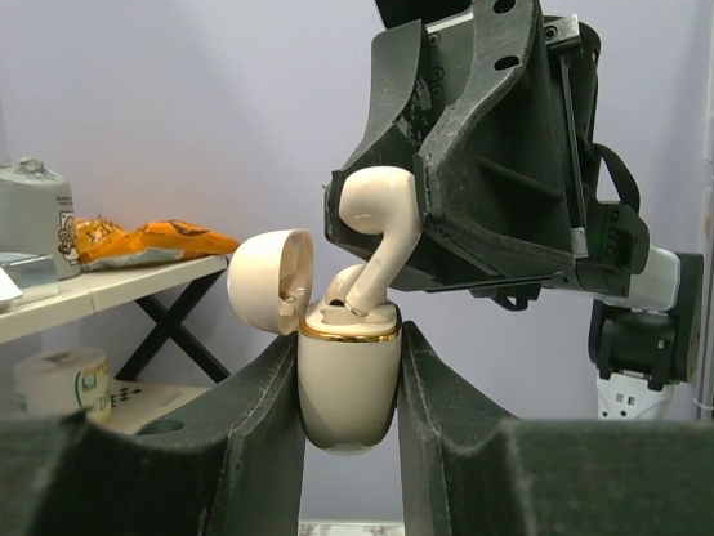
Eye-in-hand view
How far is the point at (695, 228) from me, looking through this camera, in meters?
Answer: ~0.699 meters
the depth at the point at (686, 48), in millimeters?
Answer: ~658 millimeters
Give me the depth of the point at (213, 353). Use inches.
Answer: ~32.4 inches
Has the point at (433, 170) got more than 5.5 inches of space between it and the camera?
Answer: No
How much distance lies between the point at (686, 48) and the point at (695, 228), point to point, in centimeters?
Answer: ~24.6 centimeters
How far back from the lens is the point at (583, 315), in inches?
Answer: ~29.1 inches
